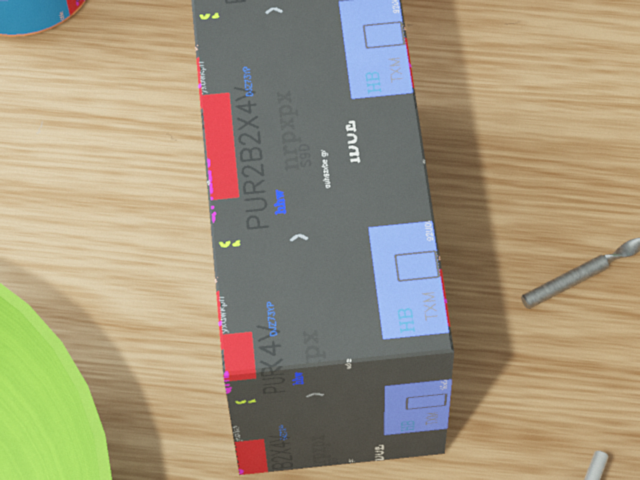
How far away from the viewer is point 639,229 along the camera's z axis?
60.7 centimetres

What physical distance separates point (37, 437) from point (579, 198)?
191 millimetres

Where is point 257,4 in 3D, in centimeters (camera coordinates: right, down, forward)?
(-1.9, -7.0, 56.3)

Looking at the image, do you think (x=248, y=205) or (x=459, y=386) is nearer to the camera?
(x=248, y=205)

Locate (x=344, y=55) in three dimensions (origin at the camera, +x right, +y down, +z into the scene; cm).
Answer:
(0.7, -5.4, 55.3)

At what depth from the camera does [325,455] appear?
0.56m

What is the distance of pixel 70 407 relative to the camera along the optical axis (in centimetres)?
53.0

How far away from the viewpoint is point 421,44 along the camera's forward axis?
2.109 ft

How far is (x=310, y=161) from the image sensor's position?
53.6 centimetres

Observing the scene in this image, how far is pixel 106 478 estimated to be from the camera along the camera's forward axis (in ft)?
1.66

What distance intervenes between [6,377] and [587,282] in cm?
18.4

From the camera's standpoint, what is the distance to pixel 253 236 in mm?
525

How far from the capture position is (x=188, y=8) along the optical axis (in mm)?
652

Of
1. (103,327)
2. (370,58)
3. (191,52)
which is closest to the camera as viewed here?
(370,58)

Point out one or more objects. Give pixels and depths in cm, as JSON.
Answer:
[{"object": "box", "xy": [321, 234], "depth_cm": 52.5}]

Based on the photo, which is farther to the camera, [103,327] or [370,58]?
[103,327]

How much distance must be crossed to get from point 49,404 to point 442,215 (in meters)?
0.15

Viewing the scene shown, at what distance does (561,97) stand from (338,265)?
14.5 cm
